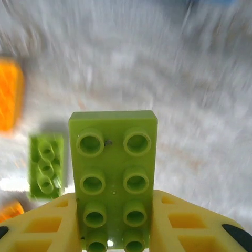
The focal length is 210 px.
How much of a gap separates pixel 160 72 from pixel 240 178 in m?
0.136

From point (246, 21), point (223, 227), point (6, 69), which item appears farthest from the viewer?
point (246, 21)

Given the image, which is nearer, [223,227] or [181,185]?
[223,227]

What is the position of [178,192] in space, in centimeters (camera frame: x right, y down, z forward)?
(5.5, 6.9, 21.7)

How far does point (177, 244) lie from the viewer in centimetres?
5.4

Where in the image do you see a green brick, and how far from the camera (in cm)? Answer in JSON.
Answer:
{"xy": [114, 173], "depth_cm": 7.6}

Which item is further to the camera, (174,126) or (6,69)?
(174,126)

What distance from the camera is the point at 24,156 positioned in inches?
8.07

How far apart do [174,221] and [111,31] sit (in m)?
0.177

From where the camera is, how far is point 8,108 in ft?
0.583

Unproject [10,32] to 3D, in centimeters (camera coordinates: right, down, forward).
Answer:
(-11.2, -9.1, 19.0)

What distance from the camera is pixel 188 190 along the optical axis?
0.711ft

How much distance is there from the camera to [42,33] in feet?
0.629

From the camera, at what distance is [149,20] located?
0.195 m

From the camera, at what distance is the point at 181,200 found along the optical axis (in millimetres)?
82

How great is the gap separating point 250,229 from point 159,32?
0.740 feet

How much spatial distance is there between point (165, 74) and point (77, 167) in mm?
153

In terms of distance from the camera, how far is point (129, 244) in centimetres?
8.4
